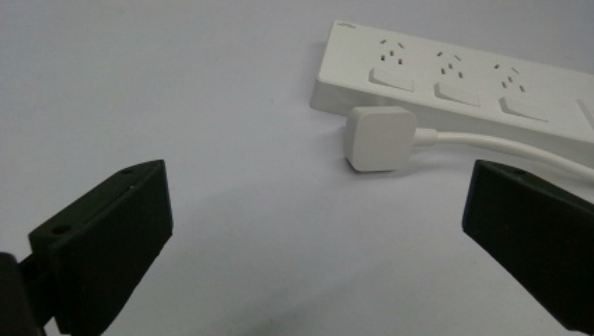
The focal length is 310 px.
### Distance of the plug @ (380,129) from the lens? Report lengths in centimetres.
16.6 centimetres

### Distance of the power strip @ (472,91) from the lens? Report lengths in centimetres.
20.6 centimetres

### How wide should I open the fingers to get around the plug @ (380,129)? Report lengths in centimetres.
3.9 centimetres

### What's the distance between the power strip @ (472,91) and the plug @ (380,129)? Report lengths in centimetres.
8.9 centimetres

